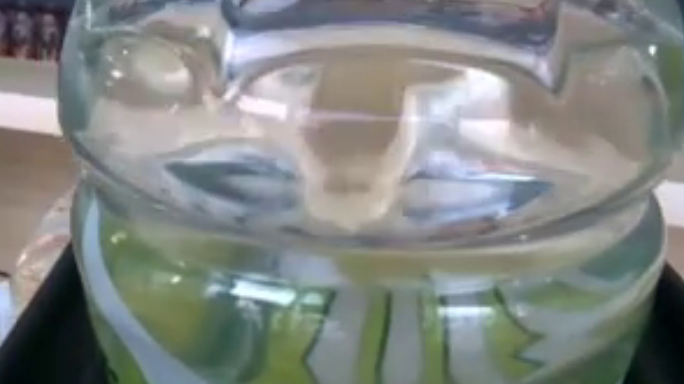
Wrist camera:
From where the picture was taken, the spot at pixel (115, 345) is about 7.8 centimetres away.
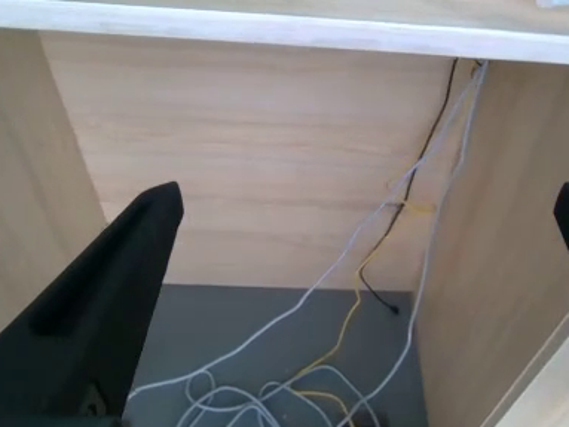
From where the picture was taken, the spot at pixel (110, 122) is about 94.7 centimetres away.
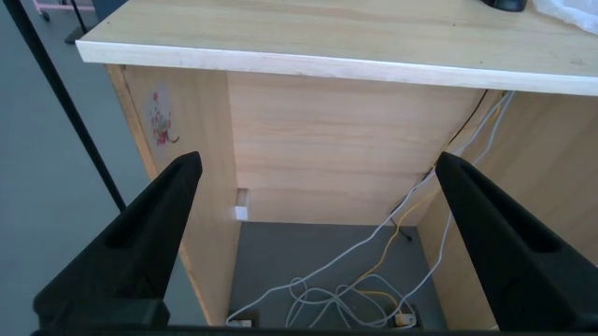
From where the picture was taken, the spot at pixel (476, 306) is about 91.1 centimetres away.
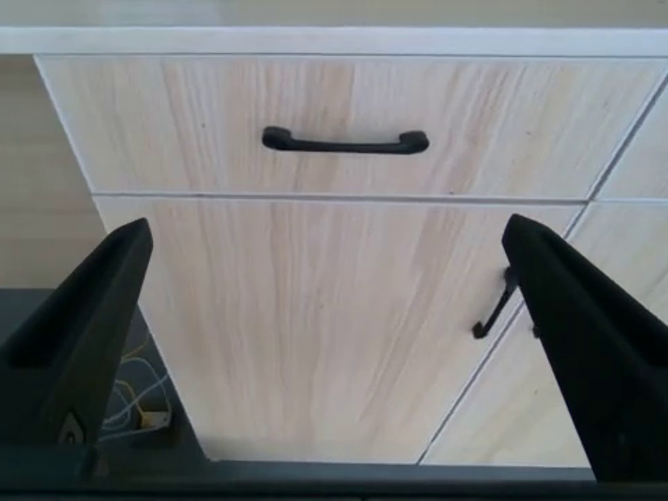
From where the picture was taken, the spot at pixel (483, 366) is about 70.1 centimetres away.
